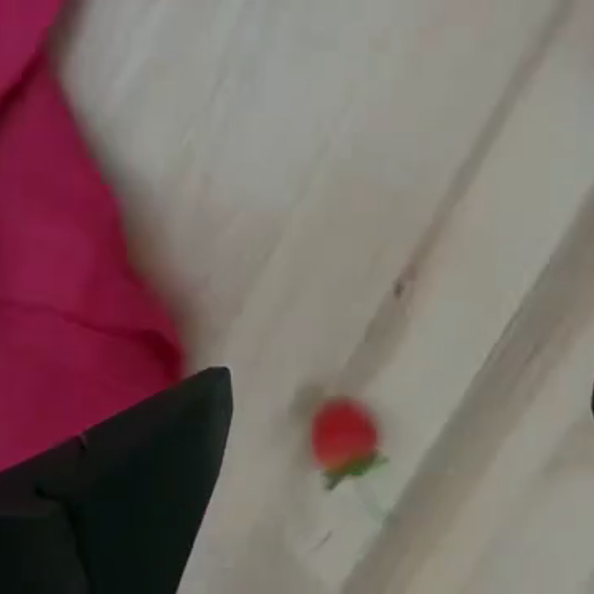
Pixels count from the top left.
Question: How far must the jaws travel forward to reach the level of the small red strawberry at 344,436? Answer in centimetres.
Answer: 7.5 centimetres

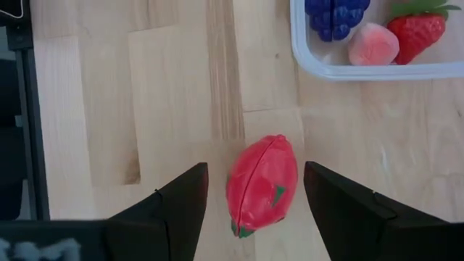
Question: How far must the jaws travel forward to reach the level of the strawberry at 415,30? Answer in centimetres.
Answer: 7.1 centimetres

